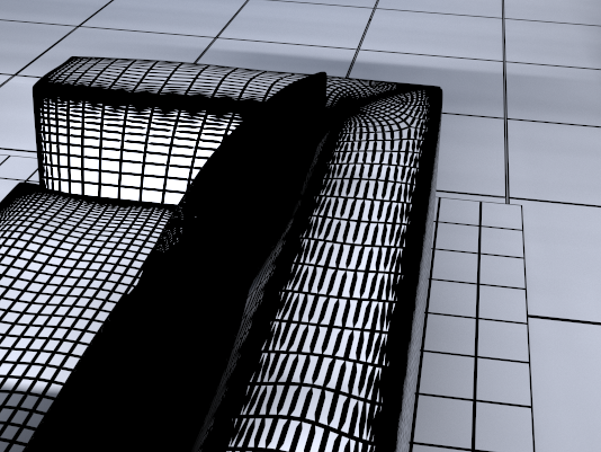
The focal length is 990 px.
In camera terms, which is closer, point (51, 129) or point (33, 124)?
point (51, 129)

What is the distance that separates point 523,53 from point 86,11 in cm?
194

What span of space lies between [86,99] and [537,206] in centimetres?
138

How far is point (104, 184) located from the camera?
2.23 metres

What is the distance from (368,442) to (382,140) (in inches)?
32.9

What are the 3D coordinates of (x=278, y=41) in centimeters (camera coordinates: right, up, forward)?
(-9, 77, 412)

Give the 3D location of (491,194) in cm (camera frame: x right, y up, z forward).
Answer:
(57, 9, 294)

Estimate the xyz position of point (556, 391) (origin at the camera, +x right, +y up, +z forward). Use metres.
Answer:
(0.55, -0.35, 2.16)

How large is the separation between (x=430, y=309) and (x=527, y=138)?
43.5 inches

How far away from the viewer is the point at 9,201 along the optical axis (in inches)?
87.0

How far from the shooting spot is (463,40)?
13.7 ft

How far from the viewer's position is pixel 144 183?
2212 mm

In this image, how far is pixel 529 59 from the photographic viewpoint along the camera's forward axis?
13.1 ft

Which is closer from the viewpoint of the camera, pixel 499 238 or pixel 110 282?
pixel 110 282

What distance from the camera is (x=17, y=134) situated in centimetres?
325

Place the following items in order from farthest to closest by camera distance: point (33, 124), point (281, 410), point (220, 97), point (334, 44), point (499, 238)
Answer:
1. point (334, 44)
2. point (33, 124)
3. point (499, 238)
4. point (220, 97)
5. point (281, 410)

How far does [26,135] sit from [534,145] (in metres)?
1.65

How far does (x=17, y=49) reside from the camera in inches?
156

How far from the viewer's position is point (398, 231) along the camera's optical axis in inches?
64.2

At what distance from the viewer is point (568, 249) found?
8.75ft

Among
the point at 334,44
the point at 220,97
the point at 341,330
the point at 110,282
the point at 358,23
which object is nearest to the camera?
the point at 341,330

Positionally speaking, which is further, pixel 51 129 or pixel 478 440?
pixel 51 129

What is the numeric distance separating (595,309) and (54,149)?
1325mm
